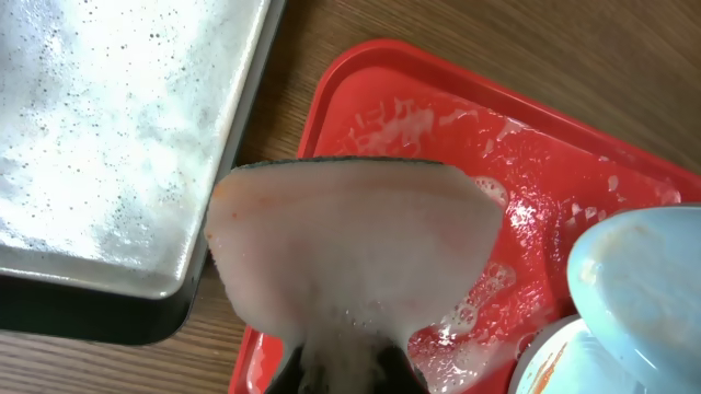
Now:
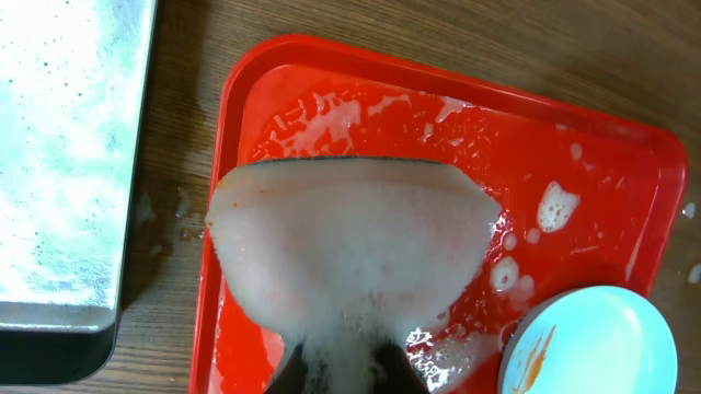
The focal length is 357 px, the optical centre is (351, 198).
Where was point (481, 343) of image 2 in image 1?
[499, 349]
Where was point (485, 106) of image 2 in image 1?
[541, 131]
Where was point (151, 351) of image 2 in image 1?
[202, 323]
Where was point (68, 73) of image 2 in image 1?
[176, 47]
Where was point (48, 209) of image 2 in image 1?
[134, 175]
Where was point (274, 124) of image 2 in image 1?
[354, 121]
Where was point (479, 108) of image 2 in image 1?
[535, 132]
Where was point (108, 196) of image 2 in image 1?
[192, 170]
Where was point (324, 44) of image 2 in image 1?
[416, 53]
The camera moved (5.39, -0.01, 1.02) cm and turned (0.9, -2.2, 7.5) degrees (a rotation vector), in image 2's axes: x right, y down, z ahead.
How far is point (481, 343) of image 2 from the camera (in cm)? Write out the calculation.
In image 1: (499, 349)
Lens distortion: small
Corrected for the turn = (499, 349) rotated by (-0.9, 2.2, -7.5) degrees = (536, 336)
Shift in x = 536 - 481 = 55 px
Pixels from centre = 536 - 351 = 185 px
Depth = (focal length × move right - pixels from centre × move ahead) / shift = (357 × 5.39 - 185 × 1.02) / 55 = (1924.23 - 188.7) / 55 = 1735.53 / 55 = 31.6 cm
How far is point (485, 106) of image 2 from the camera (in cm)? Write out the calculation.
In image 1: (541, 131)
Lens distortion: small
Corrected for the turn = (541, 131) rotated by (-0.9, 2.2, -7.5) degrees = (548, 110)
Shift in x = 548 - 485 = 63 px
Pixels from centre = 548 - 351 = 197 px
Depth = (focal length × move right - pixels from centre × move ahead) / shift = (357 × 5.39 - 197 × 1.02) / 63 = (1924.23 - 200.94) / 63 = 1723.29 / 63 = 27.4 cm
